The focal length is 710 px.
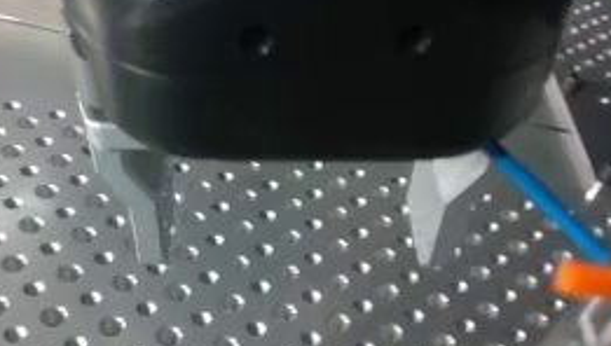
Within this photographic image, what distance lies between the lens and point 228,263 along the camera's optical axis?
0.27 meters

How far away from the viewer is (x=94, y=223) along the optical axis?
271 millimetres

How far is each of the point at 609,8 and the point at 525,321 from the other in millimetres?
333

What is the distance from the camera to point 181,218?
285 mm

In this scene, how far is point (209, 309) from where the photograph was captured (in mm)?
252

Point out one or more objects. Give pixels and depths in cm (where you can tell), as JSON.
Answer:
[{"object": "blue cable", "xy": [546, 197]}, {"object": "orange-tabbed fork clip", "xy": [602, 284], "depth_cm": 6.6}]

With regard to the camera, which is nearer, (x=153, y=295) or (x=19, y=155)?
(x=153, y=295)

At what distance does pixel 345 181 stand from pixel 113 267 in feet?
0.38

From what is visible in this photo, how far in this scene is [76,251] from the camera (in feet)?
0.85

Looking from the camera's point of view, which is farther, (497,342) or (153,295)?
(497,342)

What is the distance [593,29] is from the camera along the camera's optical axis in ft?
1.65

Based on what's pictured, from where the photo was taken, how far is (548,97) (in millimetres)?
424

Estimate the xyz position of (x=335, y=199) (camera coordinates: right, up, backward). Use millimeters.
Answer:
(13, -12, -314)

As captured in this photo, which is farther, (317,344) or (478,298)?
(478,298)

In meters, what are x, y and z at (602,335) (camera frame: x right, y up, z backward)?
(0.028, -0.015, -0.070)

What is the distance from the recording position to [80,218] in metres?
0.27

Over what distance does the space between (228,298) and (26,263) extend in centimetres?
7.4

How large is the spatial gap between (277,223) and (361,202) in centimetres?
4.4
